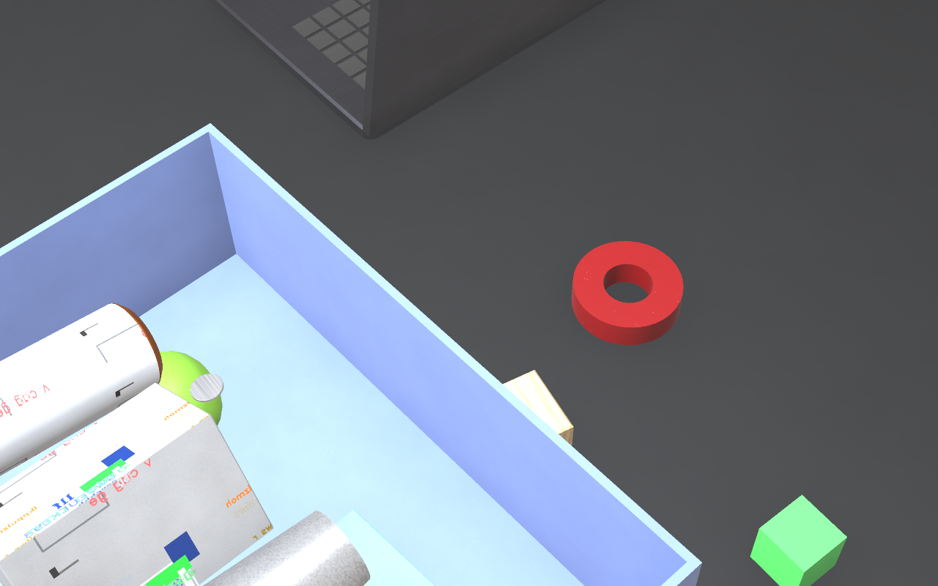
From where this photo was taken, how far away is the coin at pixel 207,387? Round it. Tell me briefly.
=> The range from the camera to the coin at pixel 207,387 is 79 centimeters.
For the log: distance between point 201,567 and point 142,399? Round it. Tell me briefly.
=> Between point 201,567 and point 142,399, the distance is 10 centimeters.
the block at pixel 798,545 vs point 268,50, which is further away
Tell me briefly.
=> Depth comparison of the block at pixel 798,545 and point 268,50: the farther is point 268,50.
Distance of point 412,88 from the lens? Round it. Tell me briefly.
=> Point 412,88 appears at a camera distance of 98 centimeters.
